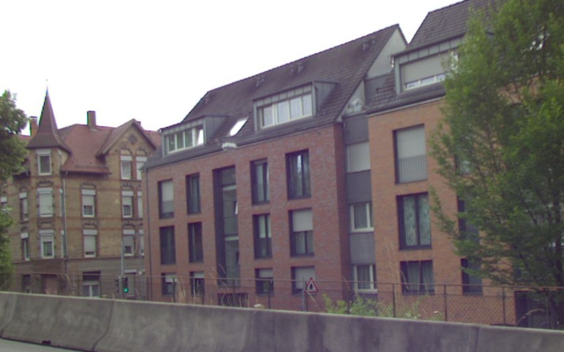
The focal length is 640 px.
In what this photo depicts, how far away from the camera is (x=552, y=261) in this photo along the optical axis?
966 centimetres

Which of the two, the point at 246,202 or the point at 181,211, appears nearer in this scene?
the point at 246,202

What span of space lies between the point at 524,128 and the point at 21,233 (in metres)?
48.5

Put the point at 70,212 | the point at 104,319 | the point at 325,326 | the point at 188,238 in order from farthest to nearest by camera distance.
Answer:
the point at 70,212 > the point at 188,238 > the point at 325,326 > the point at 104,319

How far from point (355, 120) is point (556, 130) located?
835 inches

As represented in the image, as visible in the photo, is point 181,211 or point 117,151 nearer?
point 181,211

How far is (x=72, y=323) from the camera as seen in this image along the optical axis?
1040 centimetres

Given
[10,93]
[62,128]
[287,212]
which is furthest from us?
[62,128]

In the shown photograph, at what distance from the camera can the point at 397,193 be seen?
27253 mm

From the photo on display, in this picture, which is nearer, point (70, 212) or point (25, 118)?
point (25, 118)

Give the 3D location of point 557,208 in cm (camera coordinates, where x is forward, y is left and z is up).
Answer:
(980, -423, -49)

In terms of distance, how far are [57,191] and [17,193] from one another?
4.91m

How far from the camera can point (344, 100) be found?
1219 inches

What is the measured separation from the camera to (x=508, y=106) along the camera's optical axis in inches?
423

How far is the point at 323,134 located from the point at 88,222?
93.6 feet

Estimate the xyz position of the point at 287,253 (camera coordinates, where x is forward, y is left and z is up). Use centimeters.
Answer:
(3162, -25, -374)

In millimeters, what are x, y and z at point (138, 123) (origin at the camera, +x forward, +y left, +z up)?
(55626, 12200, 4304)

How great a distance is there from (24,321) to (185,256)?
86.2 ft

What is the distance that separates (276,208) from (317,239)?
124 inches

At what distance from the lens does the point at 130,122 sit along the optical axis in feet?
182

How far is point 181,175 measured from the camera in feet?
125

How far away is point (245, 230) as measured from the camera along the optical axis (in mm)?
33884

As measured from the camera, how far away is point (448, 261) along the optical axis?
25371 millimetres
